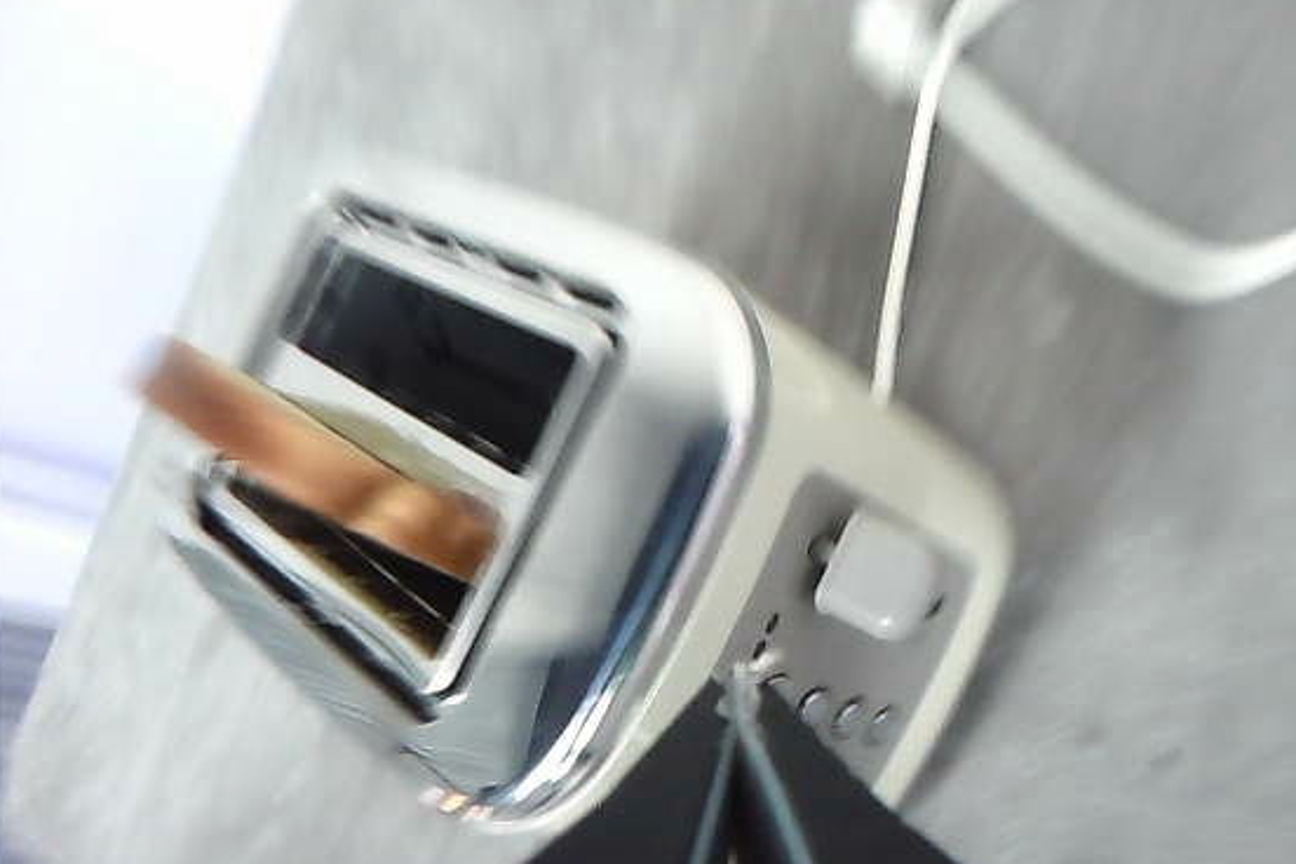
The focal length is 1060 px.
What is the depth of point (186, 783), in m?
0.644
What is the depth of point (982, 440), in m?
0.397
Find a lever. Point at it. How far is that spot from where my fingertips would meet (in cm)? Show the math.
Where the fingertips would meet: at (755, 698), depth ≈ 13.4 cm
Lever: at (881, 576), depth ≈ 25.0 cm
Forward = object depth − fingertip depth = 25.0 − 13.4 = 11.6 cm
Right of the fingertips ≈ 3.0 cm
Down from the fingertips ≈ -0.6 cm
Straight-line distance = √(forward² + right² + down²) = √(11.6² + 3.0² + (-0.6)²) = 12.0 cm
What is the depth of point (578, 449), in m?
0.253
